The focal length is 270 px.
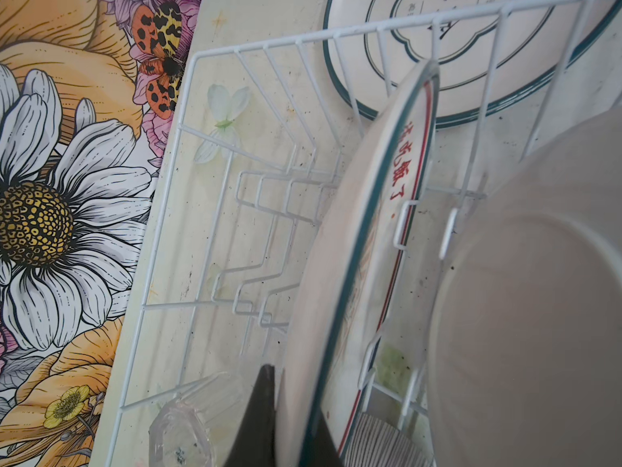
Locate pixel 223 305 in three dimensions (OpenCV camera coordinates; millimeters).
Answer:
(-107, 81, 321)

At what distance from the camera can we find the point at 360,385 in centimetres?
17.7

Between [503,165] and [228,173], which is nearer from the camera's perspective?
[503,165]

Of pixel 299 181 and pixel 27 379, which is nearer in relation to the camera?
pixel 299 181

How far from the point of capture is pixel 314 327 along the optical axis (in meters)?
0.066

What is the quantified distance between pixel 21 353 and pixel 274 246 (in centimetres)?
37.5

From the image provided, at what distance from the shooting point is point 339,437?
0.173 m

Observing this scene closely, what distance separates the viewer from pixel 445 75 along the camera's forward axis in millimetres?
222

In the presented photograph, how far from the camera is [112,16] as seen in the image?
31.8 centimetres

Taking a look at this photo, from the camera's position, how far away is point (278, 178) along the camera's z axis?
298 mm

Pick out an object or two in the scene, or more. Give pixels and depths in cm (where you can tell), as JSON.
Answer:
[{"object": "prongs", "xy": [270, 194], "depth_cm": 30.4}, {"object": "rack", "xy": [164, 202]}, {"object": "upright plate", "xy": [329, 266]}, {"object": "bowl", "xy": [379, 446], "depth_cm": 19.4}]

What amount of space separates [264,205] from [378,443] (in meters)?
0.221

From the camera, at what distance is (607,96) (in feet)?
0.625

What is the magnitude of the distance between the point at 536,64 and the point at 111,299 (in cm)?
56.2

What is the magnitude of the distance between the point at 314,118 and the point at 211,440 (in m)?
0.273

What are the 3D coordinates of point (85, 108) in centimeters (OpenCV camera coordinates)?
(-29.1, -15.1, 31.8)

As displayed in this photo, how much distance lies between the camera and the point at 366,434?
0.659ft

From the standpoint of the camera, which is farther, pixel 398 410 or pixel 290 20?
pixel 290 20
